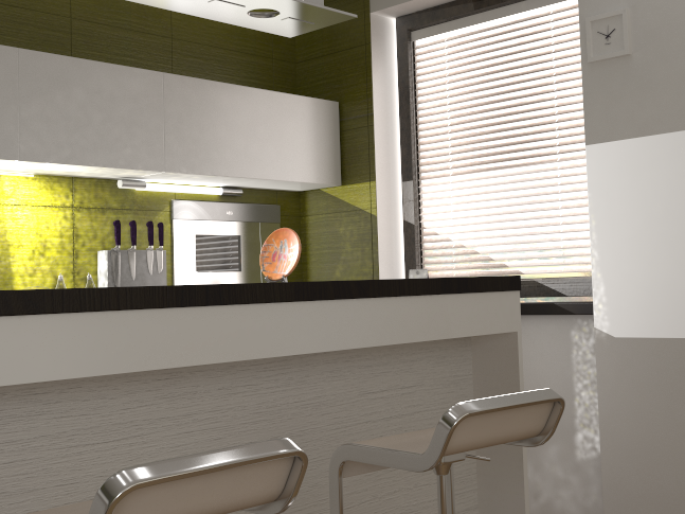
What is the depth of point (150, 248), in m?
4.13
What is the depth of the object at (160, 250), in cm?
417.1
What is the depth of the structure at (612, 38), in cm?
366.8
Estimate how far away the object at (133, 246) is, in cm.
406.7
